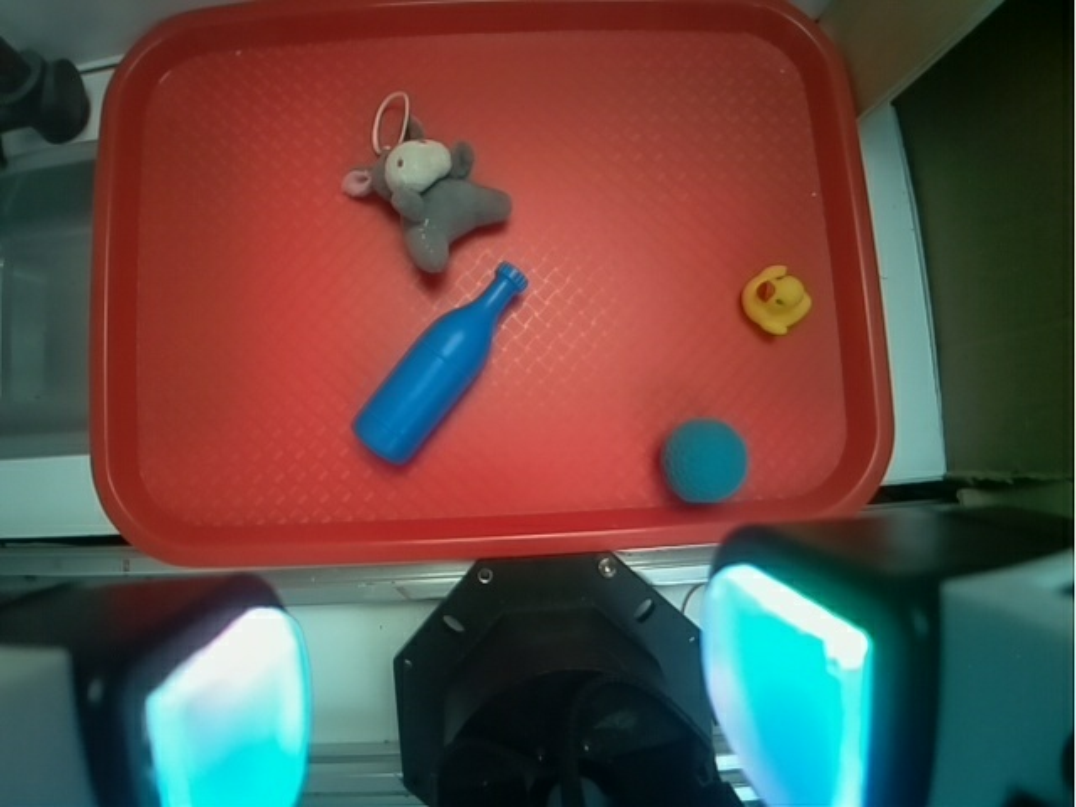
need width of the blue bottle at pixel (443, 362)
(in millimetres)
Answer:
31 mm.
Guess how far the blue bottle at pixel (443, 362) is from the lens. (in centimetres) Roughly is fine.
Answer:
26 cm.
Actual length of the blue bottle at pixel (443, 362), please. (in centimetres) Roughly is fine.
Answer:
11 cm.
